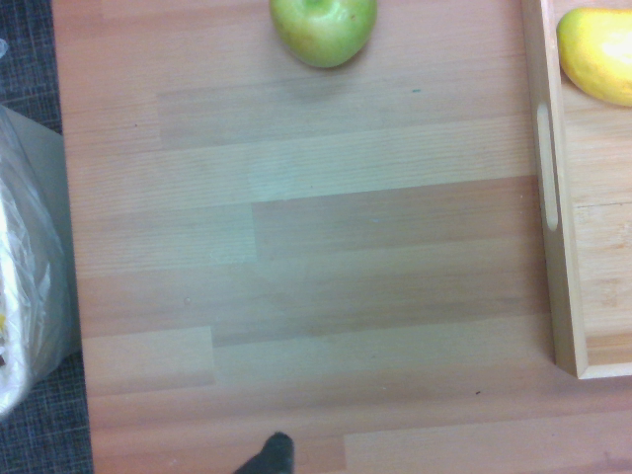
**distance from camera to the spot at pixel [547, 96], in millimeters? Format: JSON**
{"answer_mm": 393}

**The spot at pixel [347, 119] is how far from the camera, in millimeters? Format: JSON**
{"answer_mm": 434}

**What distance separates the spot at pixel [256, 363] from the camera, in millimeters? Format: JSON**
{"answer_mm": 429}

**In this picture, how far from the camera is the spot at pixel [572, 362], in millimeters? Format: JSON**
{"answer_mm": 390}

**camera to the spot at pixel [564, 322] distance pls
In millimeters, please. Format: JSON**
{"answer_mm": 397}

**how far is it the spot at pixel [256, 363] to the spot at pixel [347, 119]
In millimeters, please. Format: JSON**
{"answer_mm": 187}

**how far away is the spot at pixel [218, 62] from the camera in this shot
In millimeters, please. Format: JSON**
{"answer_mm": 444}

